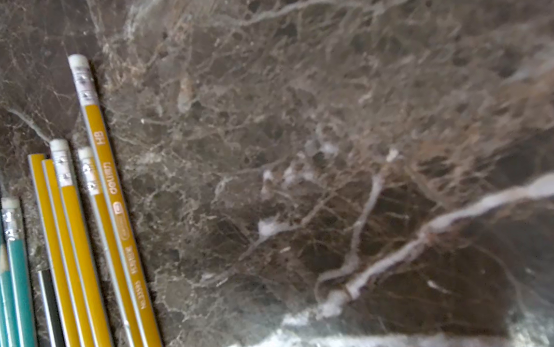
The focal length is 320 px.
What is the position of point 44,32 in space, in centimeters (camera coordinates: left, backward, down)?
(10.3, -14.7, -5.7)

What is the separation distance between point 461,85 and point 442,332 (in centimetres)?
6.9

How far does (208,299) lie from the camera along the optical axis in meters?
0.124

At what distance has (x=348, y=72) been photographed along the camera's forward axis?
0.349 ft

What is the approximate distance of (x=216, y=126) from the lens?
12.1cm

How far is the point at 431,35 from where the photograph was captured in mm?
99

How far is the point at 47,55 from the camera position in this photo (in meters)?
0.147

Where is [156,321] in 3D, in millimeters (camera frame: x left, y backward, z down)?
(53, -133, 60)

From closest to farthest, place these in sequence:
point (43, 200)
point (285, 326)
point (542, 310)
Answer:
point (542, 310) < point (285, 326) < point (43, 200)

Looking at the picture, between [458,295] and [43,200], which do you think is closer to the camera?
[458,295]

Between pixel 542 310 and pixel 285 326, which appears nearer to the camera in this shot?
pixel 542 310

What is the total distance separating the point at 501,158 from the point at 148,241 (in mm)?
127

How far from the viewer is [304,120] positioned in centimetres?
11.1

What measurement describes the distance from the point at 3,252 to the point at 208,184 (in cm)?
12.1

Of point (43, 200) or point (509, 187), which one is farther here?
point (43, 200)

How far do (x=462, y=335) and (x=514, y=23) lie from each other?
0.082m

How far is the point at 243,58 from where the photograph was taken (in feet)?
0.385

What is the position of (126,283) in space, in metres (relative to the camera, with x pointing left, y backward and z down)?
(0.064, -0.131, 0.043)

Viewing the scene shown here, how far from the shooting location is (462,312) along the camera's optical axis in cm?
9.7

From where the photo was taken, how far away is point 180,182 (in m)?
0.127

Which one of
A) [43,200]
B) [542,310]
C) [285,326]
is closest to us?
[542,310]

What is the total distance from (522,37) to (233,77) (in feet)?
0.276

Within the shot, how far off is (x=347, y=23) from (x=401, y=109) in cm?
3.0
